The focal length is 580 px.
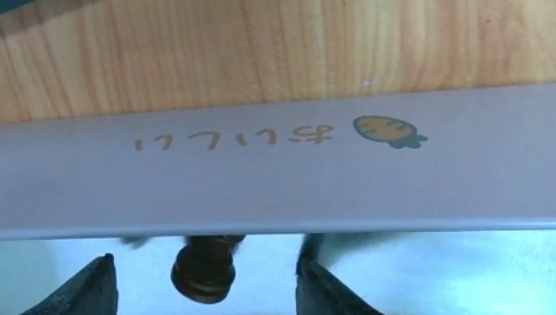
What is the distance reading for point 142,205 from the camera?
95mm

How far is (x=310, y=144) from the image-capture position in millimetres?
110

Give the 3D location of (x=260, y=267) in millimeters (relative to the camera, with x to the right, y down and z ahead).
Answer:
(-5, 29, 152)

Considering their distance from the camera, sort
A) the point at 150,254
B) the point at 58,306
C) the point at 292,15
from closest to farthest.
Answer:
the point at 58,306
the point at 292,15
the point at 150,254

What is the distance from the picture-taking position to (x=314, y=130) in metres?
0.114

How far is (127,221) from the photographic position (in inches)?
3.57

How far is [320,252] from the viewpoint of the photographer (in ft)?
0.485

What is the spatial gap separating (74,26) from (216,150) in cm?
4.6

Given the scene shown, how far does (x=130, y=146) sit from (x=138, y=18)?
2.9 cm

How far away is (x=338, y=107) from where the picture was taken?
0.405 feet

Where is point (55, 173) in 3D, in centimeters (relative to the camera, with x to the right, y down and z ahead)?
(-4.3, 0.3, 10.9)

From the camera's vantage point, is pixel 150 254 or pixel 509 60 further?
pixel 150 254

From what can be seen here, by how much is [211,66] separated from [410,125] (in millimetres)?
45

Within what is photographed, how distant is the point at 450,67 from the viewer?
0.411ft

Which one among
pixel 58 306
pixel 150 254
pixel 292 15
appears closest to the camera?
pixel 58 306

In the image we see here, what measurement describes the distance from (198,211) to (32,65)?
0.218 ft

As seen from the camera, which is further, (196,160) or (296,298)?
(296,298)

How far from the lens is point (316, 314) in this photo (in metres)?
0.118

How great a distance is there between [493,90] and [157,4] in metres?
0.071

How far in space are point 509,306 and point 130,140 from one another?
0.104 m

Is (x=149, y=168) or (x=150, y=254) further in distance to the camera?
(x=150, y=254)

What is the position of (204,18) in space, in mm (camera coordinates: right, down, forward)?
(-16, -29, 123)

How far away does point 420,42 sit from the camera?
0.123 metres
